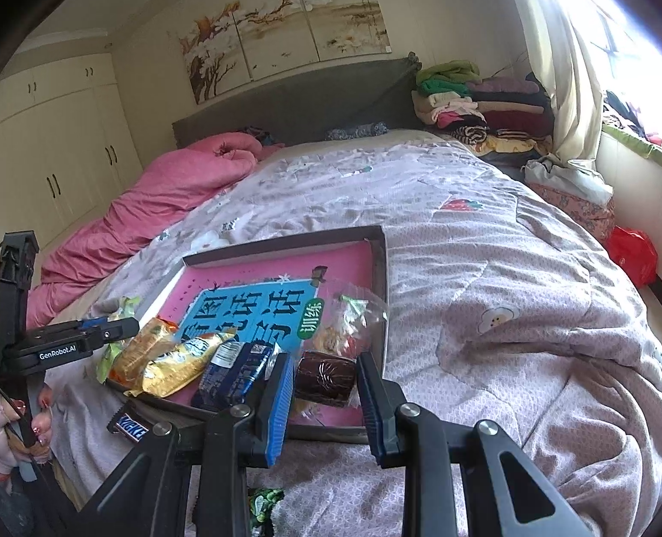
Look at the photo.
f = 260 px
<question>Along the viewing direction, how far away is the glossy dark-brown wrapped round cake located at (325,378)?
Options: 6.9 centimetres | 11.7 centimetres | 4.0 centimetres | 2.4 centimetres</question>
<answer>11.7 centimetres</answer>
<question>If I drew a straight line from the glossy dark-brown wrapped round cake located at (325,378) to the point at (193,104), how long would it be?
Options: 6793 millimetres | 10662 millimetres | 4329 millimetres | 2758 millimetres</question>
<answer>2758 millimetres</answer>
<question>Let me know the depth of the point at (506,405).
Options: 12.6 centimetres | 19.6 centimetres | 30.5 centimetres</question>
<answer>12.6 centimetres</answer>
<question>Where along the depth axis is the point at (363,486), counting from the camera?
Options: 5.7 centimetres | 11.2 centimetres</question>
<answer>11.2 centimetres</answer>
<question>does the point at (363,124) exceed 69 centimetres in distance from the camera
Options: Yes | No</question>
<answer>Yes</answer>
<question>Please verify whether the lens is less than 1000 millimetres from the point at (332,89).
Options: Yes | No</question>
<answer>No</answer>
